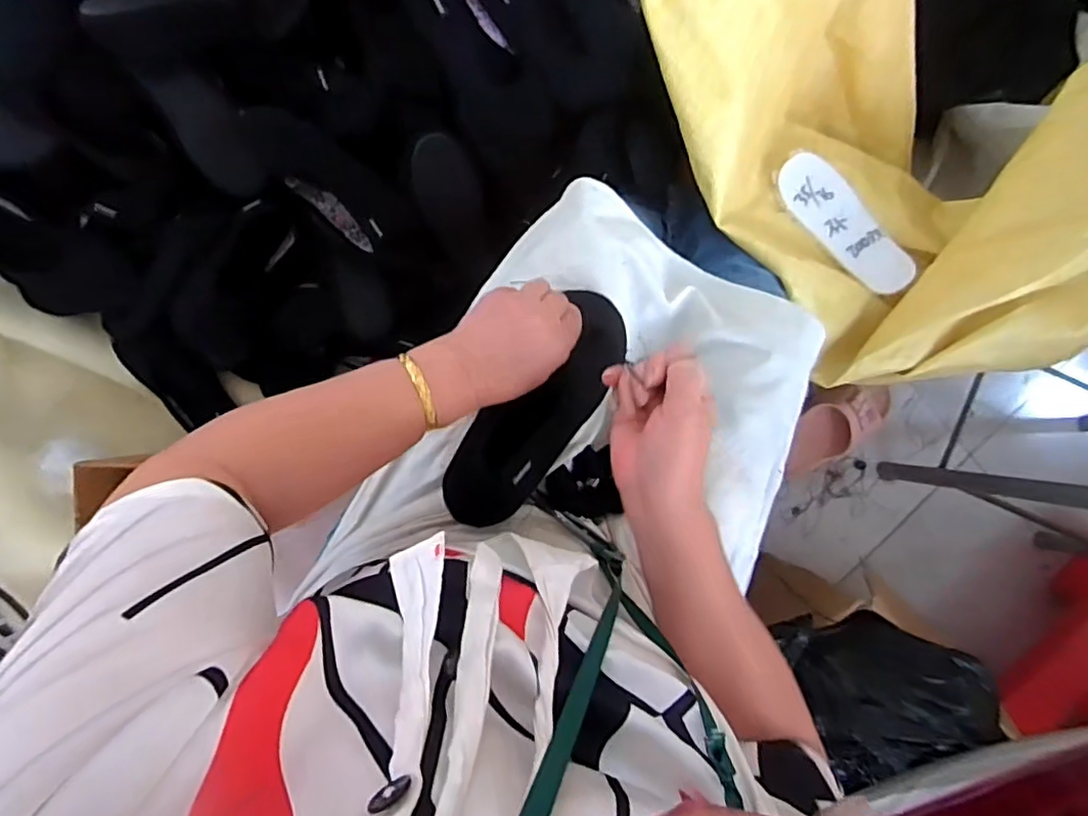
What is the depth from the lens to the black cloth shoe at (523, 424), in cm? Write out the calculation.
Edge pixels: (613, 303), (455, 520)
Real size parallel to the image plane ≈ 22.1 cm
Apparent size = √((613 - 455)² + (520 - 303)²) = 268 px
Focal length ≈ 620 px
Distance = focal length × real size / apparent size = 620 × 22.1 / 268 = 51.1 cm
